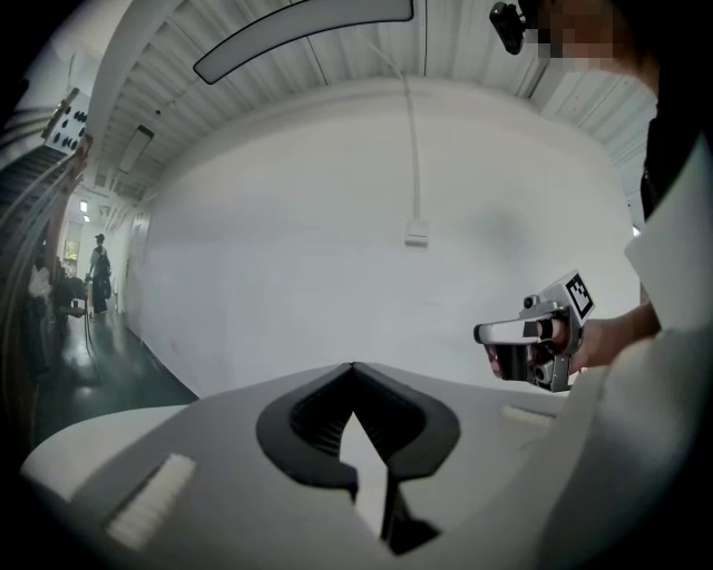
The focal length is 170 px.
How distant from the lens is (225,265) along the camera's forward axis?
84.7 cm

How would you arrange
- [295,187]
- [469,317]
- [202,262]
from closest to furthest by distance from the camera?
1. [469,317]
2. [295,187]
3. [202,262]

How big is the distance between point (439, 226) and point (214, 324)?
4.349ft

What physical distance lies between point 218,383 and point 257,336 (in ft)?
1.86

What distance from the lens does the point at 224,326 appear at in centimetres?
82.6

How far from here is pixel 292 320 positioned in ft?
2.39

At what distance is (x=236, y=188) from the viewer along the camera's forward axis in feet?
2.88

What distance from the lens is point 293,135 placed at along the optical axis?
815 mm

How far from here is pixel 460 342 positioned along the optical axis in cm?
56.9

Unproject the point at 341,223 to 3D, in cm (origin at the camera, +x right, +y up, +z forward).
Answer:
(-5.8, 26.1, 70.6)

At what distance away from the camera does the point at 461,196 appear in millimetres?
603

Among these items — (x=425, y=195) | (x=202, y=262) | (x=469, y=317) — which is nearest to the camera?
(x=469, y=317)

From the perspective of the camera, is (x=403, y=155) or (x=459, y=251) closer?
(x=459, y=251)

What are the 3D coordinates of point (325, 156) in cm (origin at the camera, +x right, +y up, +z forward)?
(-15.1, 66.4, 75.1)

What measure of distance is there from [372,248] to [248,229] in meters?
0.69

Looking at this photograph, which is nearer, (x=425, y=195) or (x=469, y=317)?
(x=469, y=317)

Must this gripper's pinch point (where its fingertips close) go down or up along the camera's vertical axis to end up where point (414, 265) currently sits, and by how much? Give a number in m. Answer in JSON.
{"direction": "up", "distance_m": 0.122}

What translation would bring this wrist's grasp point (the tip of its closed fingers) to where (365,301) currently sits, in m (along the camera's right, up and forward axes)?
(0.036, -0.019, 0.551)

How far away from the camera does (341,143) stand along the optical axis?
73.9 centimetres

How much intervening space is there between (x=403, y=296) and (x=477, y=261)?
33.2 cm

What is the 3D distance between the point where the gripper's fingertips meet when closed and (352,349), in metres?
0.59

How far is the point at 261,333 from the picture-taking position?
0.76 m

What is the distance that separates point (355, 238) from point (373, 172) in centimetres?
33.9

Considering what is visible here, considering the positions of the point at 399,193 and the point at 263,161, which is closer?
the point at 399,193

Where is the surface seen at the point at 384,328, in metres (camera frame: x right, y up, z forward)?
(0.118, -0.180, 0.637)

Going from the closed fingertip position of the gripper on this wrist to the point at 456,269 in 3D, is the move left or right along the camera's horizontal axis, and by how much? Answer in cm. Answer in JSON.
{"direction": "right", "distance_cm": 38.6}

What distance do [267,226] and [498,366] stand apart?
38.82 inches
